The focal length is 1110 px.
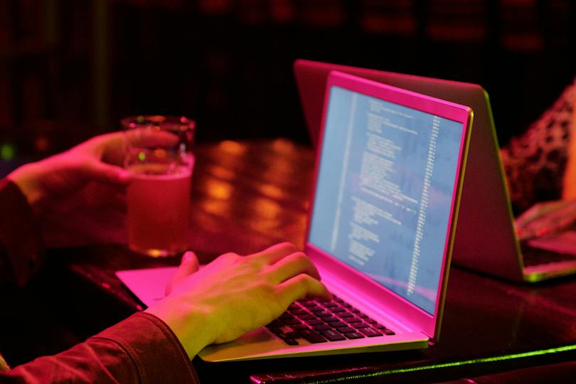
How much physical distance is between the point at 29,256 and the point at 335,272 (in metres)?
0.50

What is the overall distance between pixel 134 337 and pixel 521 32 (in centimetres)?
453

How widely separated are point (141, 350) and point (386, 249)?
1.44 feet

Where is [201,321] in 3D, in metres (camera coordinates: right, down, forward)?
(-0.10, 0.15, 1.32)

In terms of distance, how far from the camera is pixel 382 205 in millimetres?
1589

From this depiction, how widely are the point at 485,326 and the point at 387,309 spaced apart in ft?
0.43

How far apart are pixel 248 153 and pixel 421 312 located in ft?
4.53

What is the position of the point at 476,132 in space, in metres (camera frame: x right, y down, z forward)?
(0.25, -0.08, 1.51)

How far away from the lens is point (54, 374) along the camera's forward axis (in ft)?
3.93

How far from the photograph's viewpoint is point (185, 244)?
1.84 meters

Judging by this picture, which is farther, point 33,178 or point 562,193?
point 562,193

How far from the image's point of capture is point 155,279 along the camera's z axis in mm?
1668

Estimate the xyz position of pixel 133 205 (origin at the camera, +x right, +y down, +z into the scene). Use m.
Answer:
(-0.26, 0.02, 1.83)

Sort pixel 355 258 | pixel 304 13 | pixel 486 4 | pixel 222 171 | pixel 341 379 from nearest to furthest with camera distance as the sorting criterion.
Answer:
pixel 341 379 < pixel 355 258 < pixel 222 171 < pixel 486 4 < pixel 304 13

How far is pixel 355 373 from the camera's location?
4.43ft

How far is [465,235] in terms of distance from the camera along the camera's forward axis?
174 centimetres

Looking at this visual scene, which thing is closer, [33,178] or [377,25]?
[33,178]

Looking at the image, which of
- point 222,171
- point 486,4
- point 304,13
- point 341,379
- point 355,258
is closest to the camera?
point 341,379

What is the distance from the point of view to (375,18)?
20.5ft

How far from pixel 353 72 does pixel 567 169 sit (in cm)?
93

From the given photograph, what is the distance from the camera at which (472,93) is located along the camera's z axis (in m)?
1.47

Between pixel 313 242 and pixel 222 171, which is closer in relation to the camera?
pixel 313 242

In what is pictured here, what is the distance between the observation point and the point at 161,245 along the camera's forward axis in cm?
182
